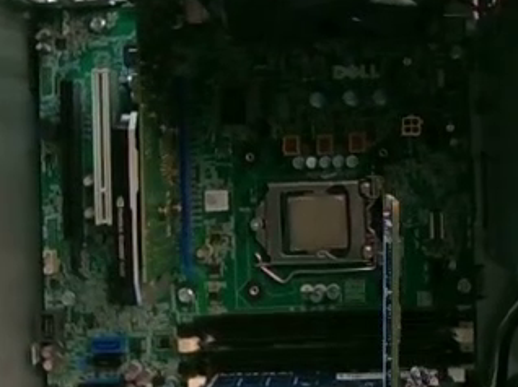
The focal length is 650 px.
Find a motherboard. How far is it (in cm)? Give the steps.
Location: (223, 163)
Edges: (43, 222), (474, 218)
Size in the image = sqrt((474 - 43)^2 + (222 - 218)^2) = 431 px
Physical size ≈ 24.3 cm
Distance from the camera = focal length * physical size / size in the image = 650 * 24.3 / 431 = 36.6 cm
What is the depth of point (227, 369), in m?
0.353
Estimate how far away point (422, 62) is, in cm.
36.5
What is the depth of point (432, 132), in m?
0.365
